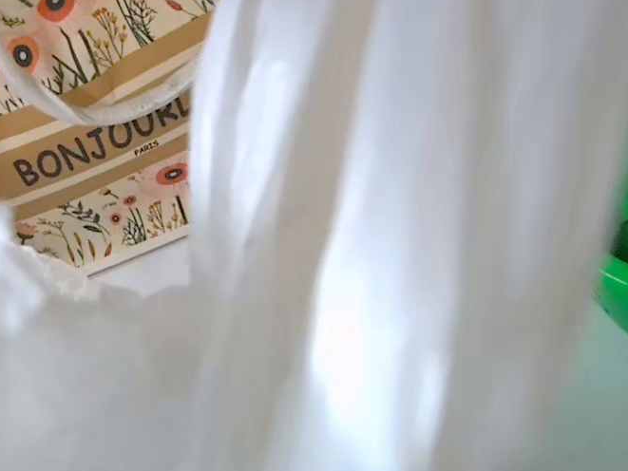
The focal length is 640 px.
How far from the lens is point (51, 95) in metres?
0.408

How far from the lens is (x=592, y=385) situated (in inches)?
17.32

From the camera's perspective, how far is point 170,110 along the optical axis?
489mm

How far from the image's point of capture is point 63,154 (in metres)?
0.474

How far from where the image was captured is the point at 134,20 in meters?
0.447

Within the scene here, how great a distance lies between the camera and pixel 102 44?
1.445 feet

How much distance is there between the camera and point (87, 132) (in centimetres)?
46.8

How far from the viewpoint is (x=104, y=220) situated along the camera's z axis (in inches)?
21.52
